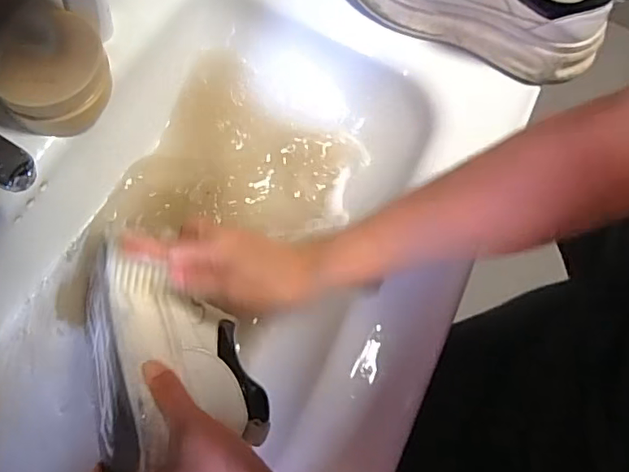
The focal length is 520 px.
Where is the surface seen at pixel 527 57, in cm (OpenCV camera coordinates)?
(20.9, -18.3, 54.5)

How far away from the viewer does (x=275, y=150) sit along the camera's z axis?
60.7 cm

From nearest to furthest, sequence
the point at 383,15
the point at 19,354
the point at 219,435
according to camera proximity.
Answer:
the point at 219,435, the point at 19,354, the point at 383,15

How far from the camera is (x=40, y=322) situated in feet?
1.62

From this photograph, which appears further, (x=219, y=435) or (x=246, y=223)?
(x=246, y=223)

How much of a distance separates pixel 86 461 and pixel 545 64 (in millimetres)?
582

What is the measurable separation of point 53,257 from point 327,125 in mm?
344

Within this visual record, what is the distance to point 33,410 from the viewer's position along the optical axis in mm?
474

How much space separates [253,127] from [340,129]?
10.4 centimetres

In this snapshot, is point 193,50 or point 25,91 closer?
point 25,91

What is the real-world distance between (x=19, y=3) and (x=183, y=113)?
21.4 centimetres

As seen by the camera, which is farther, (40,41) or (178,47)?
(178,47)

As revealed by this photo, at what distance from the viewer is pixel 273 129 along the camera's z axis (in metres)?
0.61

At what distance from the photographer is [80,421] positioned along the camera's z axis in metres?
0.49

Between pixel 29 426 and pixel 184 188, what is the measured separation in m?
0.28

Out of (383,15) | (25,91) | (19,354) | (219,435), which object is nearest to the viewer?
(219,435)

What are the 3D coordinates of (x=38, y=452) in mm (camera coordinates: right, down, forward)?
(-254, 196, 467)

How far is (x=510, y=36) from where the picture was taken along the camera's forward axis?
0.54m

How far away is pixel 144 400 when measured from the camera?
1.119 feet

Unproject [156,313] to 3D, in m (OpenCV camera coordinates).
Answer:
(-0.128, 0.060, 0.409)

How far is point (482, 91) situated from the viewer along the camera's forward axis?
0.58 meters

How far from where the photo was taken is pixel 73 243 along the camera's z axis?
0.52 metres

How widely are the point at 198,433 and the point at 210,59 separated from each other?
0.42 metres
